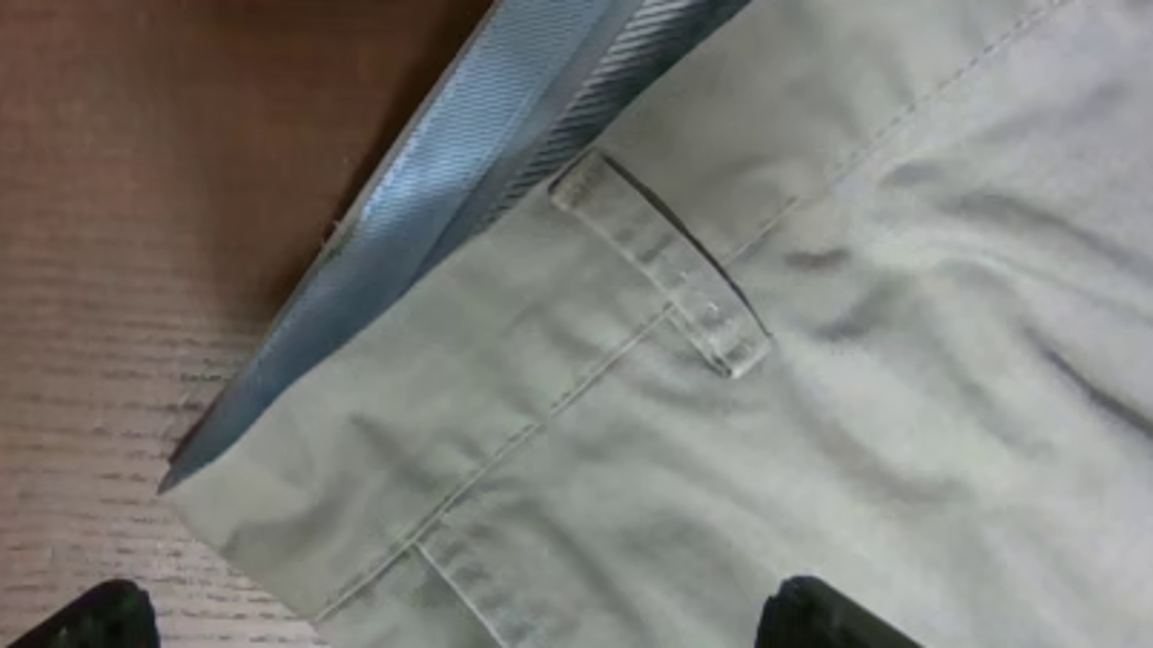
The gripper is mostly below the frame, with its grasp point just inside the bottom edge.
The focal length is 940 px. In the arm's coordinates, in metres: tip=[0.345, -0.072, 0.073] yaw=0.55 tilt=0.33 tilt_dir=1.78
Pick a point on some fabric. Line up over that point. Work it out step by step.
Fabric: at (930, 345)
Going straight down, the gripper lands at: (410, 422)
Error right in the picture ≈ 0.102 m
Error up in the picture ≈ 0.013 m
Picture right, in the arm's axes = (cos(yaw), sin(yaw)) = (cos(0.55), sin(0.55)) = (0.853, 0.523)
Picture up, in the arm's axes = (-sin(yaw), cos(yaw)) = (-0.523, 0.853)
Move = error right * picture right + error up * picture up = 0.102 * (0.853, 0.523) + 0.013 * (-0.523, 0.853) = (0.080, 0.064) m
Target = tip + move = (0.345, -0.072) + (0.080, 0.064) = (0.425, -0.008) m
Distance to move = sqrt(0.080^2 + 0.064^2) = 0.102 m
Lined up to begin with (within 0.02 m)? 0.102 >= 0.02, so no
